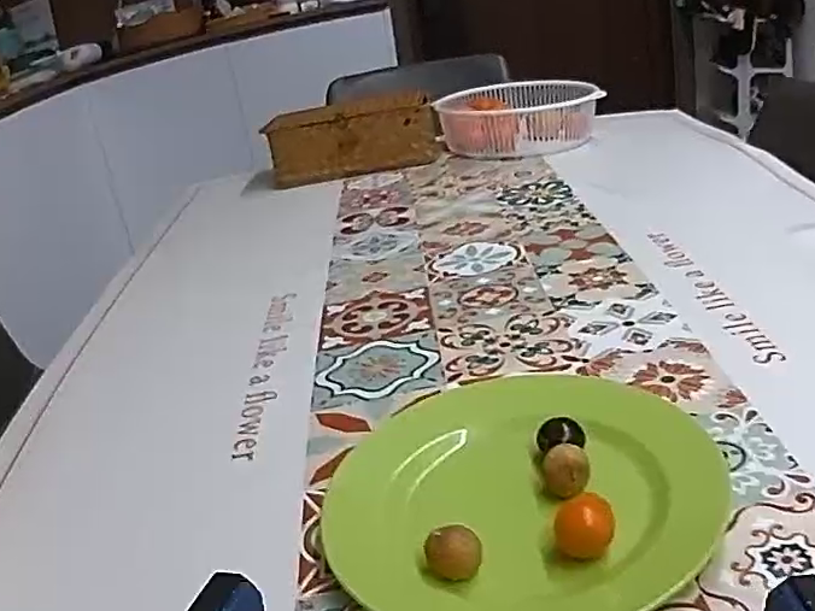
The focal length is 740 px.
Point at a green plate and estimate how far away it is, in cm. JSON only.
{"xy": [403, 495], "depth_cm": 41.3}
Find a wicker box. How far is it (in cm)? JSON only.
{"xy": [352, 140], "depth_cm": 104.7}
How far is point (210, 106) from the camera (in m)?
1.823
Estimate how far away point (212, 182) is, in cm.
117.7
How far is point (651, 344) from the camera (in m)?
0.549
